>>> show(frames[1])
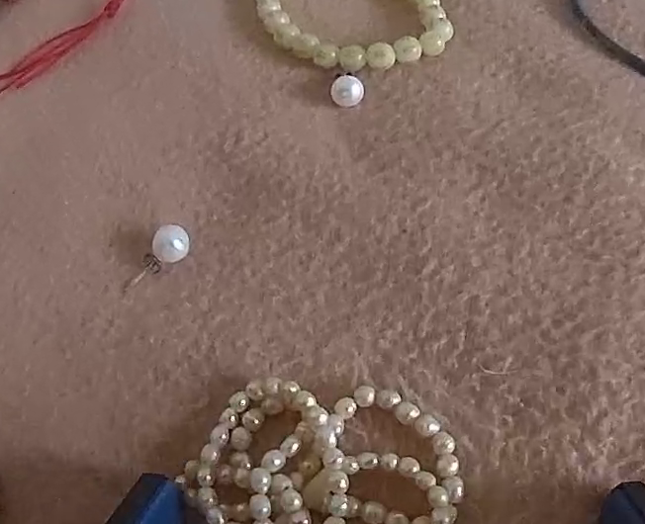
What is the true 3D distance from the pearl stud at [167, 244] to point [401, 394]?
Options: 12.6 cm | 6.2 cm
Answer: 6.2 cm
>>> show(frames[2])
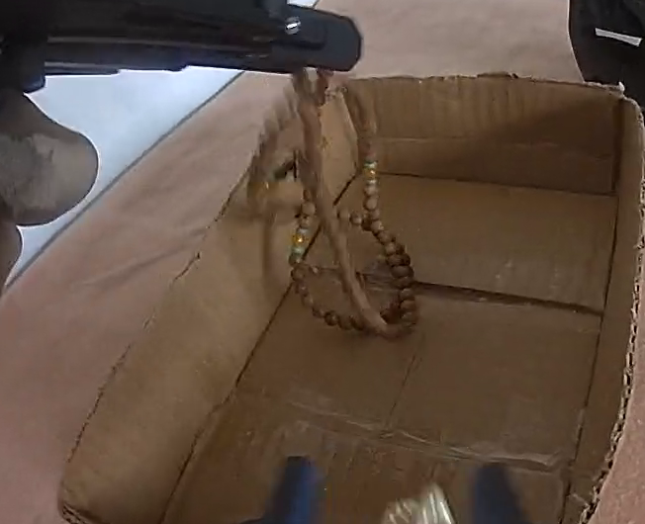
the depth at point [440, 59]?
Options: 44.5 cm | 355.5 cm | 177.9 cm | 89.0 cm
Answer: 44.5 cm
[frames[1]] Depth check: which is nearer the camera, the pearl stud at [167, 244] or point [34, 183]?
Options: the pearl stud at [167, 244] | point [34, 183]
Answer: the pearl stud at [167, 244]
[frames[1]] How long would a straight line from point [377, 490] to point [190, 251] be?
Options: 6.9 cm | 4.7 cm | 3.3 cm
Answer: 6.9 cm
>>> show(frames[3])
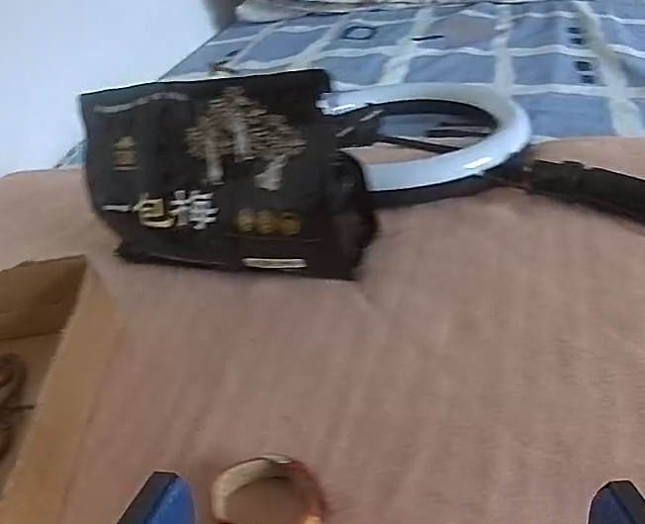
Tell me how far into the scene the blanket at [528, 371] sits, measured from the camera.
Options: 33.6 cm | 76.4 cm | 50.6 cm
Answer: 33.6 cm
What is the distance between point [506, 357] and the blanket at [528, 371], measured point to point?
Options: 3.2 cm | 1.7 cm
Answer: 1.7 cm
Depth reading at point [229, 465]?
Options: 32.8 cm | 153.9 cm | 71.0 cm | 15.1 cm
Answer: 32.8 cm
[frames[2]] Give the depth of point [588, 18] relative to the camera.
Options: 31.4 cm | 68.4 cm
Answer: 31.4 cm
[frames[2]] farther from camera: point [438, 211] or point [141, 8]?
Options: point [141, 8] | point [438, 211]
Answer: point [438, 211]
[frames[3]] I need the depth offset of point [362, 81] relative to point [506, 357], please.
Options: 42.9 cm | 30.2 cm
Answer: 42.9 cm
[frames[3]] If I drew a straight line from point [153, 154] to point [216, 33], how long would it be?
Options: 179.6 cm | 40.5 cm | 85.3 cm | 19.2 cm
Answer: 85.3 cm
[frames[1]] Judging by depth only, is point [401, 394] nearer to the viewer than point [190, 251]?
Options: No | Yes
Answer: Yes
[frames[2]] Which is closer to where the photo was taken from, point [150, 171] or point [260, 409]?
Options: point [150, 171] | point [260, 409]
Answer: point [260, 409]
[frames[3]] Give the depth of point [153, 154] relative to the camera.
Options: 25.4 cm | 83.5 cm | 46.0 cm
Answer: 46.0 cm
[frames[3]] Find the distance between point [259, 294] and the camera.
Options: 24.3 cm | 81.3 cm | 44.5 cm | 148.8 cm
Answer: 44.5 cm
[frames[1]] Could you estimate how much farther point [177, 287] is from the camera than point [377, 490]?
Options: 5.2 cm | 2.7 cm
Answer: 2.7 cm
